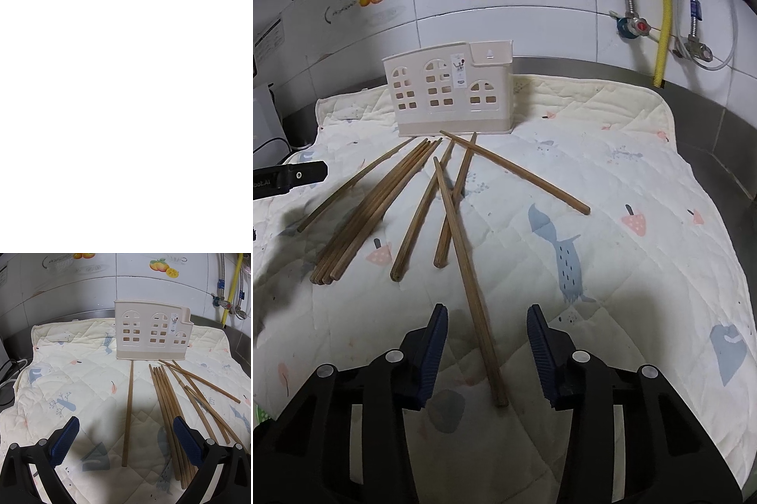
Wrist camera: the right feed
(1) Is the spot at <659, 107> nearer to the point the photo was taken from than the spot at <601, 421>? Return JSON.
Solution: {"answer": false}
(2) How much further from the camera does the spot at <511, 306> appear to be than the spot at <546, 329>, in inches? Return JSON.
Solution: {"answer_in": 1.6}
(3) Between the spot at <636, 362> and the spot at <412, 258>, which is nearer the lens? Return JSON.
Solution: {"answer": "spot at <636, 362>"}
(4) I'd like the distance from the camera to the spot at <394, 282>. Use inches. Return JSON.
Solution: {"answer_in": 5.9}
